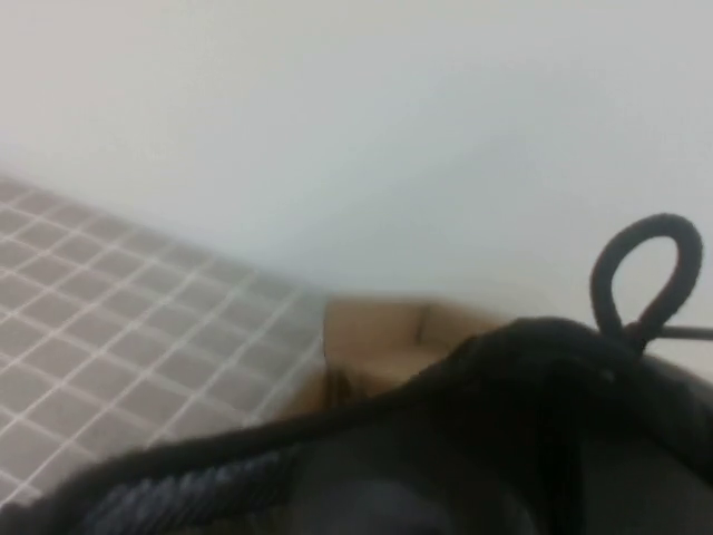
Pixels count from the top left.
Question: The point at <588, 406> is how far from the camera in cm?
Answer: 9.6 centimetres from the camera.

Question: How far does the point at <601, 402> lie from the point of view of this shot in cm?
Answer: Somewhere near 9.6 centimetres.

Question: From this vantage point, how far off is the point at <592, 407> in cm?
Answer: Close to 9.5 centimetres.

